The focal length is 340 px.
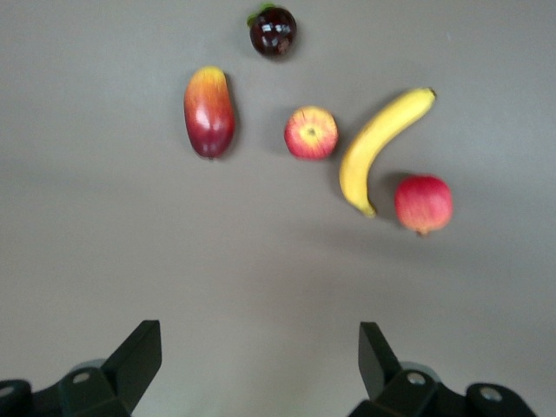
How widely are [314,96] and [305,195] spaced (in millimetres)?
145

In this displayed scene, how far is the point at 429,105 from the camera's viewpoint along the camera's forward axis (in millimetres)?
450

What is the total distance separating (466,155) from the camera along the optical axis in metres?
0.486

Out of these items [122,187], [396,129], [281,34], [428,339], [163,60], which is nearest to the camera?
[281,34]

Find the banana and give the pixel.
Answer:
(380, 143)

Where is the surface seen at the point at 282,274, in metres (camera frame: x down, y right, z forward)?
(0.101, 0.003, 0.552)

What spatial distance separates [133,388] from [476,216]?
52.4 centimetres

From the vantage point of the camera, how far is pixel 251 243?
1.778 feet

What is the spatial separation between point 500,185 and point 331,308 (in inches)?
12.64

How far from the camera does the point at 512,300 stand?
537 mm

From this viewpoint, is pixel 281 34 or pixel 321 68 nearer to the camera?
pixel 281 34

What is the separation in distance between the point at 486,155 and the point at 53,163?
2.157ft

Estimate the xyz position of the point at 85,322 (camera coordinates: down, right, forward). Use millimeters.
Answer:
(197, -349, 596)

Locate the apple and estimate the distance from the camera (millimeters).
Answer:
(312, 132), 432 millimeters

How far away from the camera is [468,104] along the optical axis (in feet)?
1.540

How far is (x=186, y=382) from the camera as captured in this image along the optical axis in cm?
61.6

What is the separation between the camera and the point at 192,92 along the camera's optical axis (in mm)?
443

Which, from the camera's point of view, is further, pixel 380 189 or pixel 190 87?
pixel 380 189

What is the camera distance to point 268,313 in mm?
571
